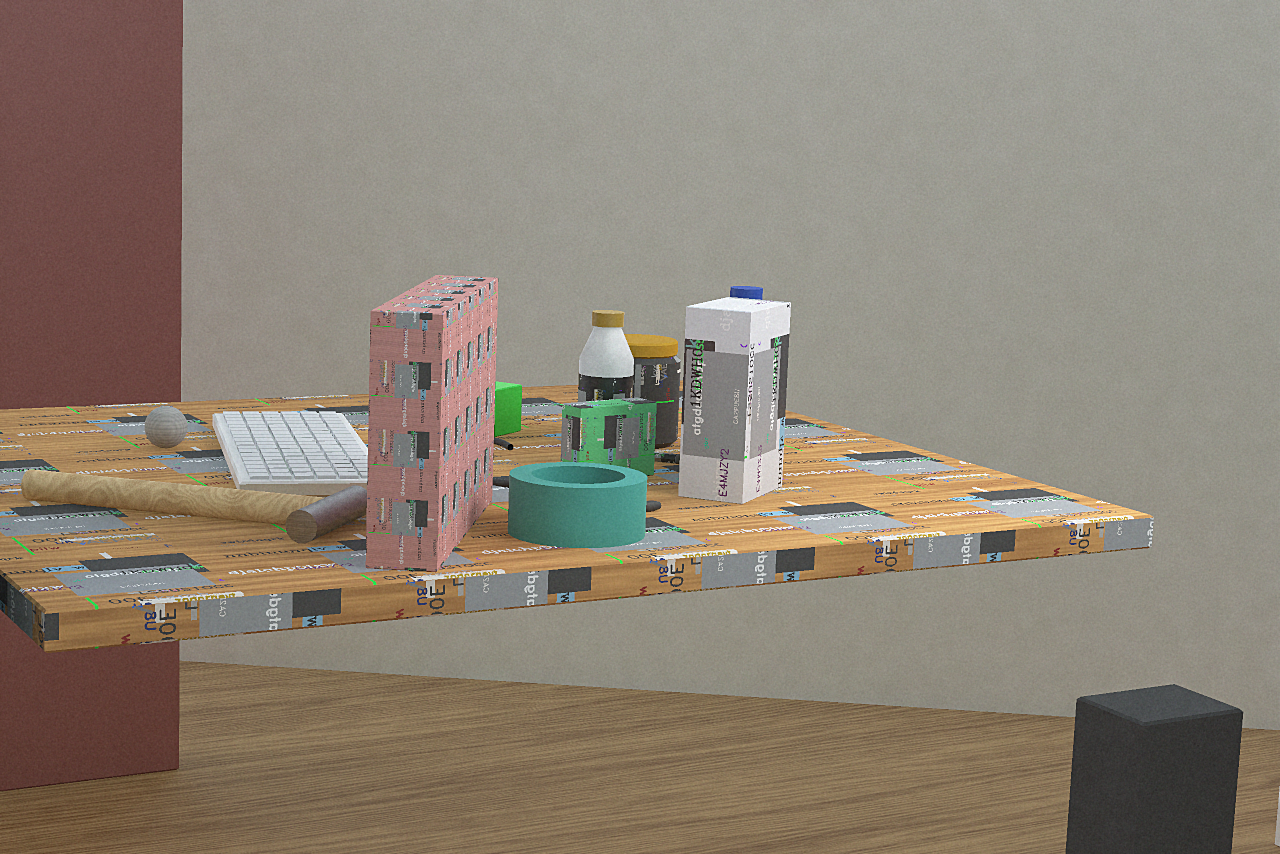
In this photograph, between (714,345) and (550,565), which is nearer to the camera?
(550,565)

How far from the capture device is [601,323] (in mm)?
2120

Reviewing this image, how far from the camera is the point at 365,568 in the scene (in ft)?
5.558

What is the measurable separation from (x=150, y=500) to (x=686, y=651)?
2.800 m

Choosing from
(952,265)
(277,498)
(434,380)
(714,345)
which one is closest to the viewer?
(434,380)

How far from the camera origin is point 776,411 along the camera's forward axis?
2.040 meters

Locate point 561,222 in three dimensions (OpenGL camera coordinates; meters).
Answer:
(-0.153, 0.400, -4.461)

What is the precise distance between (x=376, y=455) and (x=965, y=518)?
0.556m

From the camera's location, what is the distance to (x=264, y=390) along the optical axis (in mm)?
4572

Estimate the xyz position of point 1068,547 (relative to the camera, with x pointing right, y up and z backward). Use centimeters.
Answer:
(36.9, -10.4, -196.8)

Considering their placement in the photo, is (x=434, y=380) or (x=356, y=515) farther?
(x=356, y=515)

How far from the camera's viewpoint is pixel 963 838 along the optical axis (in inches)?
149.38

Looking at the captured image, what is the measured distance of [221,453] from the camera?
2.132 m

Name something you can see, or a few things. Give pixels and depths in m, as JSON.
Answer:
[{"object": "box", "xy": [430, 420], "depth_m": 1.671}]

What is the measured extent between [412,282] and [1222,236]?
156.8 centimetres

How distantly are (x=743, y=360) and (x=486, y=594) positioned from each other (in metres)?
0.383

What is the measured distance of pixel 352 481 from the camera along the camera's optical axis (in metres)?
1.954

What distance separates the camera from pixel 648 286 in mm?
4465
